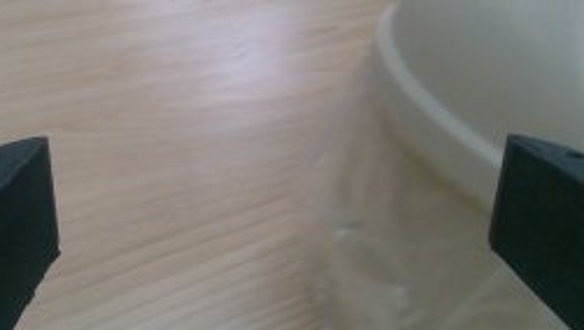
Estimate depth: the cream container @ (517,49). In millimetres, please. 139 millimeters
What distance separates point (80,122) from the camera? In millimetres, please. 308 millimeters
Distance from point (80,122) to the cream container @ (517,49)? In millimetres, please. 257 millimeters
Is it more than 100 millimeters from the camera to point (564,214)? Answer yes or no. no
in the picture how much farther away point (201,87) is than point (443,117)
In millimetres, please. 207 millimeters
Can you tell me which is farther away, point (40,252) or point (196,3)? point (196,3)
